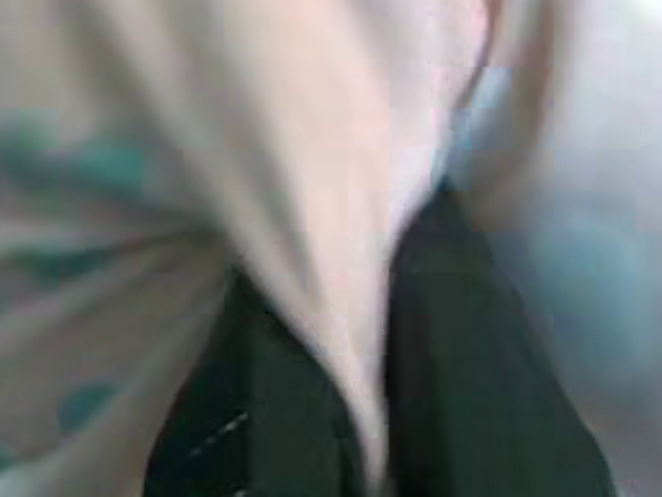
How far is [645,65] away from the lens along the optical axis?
0.306 ft

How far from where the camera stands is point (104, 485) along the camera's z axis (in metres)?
0.10

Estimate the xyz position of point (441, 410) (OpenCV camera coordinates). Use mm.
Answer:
(7, 10, 72)

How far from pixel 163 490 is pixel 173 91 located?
3.6cm

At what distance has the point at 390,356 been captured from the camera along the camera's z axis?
0.253 feet

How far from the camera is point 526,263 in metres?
0.10

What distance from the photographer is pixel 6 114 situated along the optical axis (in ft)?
0.36

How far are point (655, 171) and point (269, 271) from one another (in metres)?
0.04

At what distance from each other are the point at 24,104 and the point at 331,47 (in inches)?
1.48

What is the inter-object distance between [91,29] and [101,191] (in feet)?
0.05

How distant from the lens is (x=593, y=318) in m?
0.09

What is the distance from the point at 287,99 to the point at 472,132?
21 mm

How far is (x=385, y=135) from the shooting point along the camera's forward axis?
3.35 inches

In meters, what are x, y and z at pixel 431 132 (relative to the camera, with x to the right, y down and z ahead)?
(0.008, -0.010, 0.087)

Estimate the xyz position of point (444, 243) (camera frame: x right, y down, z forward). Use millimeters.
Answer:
(8, -1, 81)

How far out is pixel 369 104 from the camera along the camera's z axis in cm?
8.6

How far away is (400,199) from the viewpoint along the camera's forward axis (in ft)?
0.27
